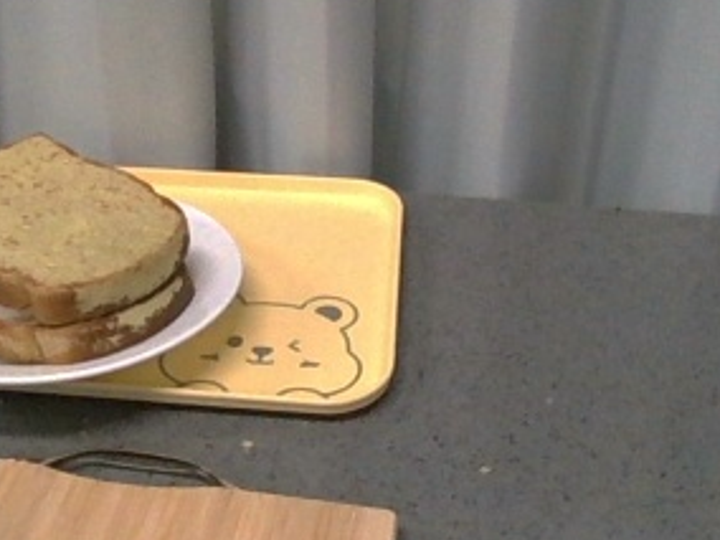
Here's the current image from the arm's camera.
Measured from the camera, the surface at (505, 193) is 711 mm away.
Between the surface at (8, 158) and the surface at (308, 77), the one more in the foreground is the surface at (8, 158).
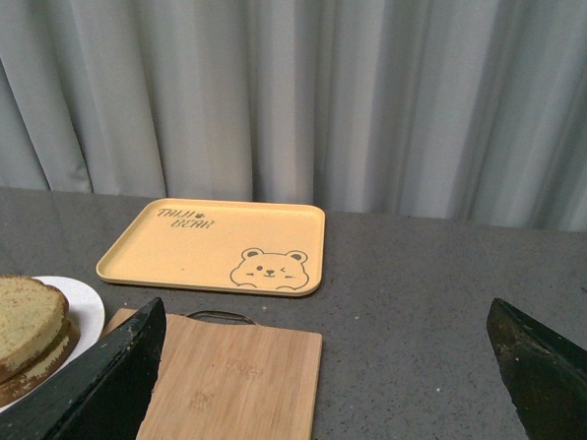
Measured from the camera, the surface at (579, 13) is 512 mm away.
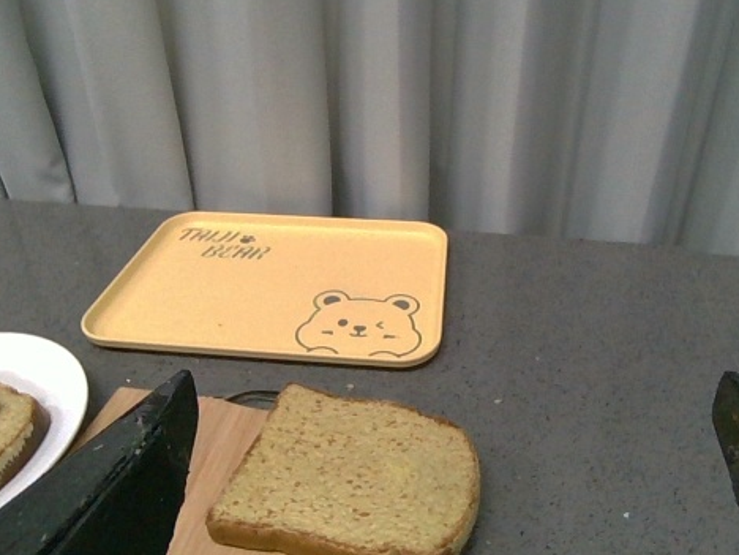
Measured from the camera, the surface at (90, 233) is 715 mm away.
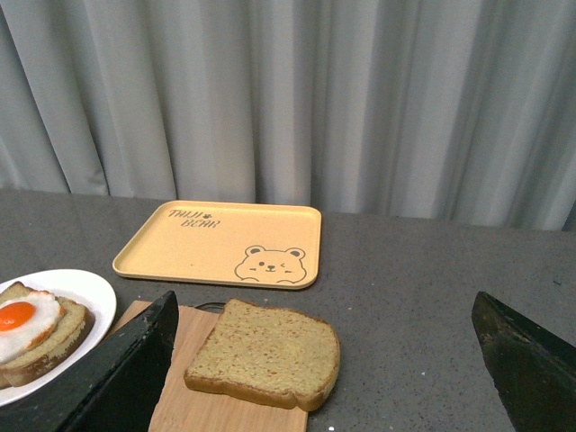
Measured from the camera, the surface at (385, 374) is 391 mm away.
